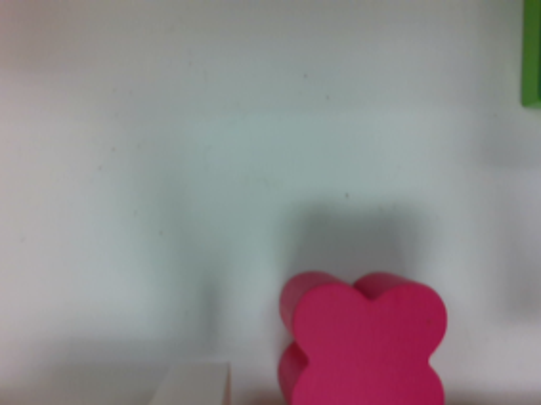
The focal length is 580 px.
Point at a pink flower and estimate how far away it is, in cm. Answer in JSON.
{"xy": [354, 369], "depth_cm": 14.8}
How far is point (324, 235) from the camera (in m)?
0.173
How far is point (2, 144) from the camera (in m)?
0.164
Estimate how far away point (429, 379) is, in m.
0.149
